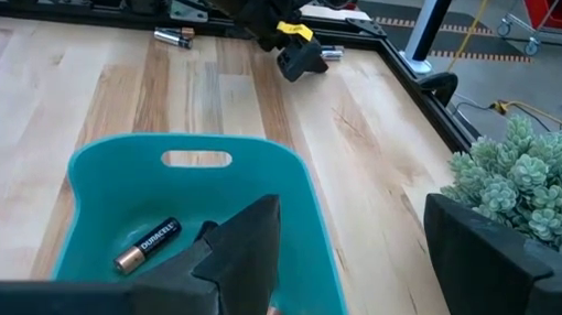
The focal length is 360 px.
right or left: which way should the plant be moved, in this photo, to come into line with the gripper?
A. left
B. right
A. left
In this photo, with respect to the copper-topped Duracell battery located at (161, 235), does the plant appear left or right?
A. right
B. left
A. right
Up or down: which image direction moves the gripper toward the copper-topped Duracell battery?
A. up
B. down
B. down
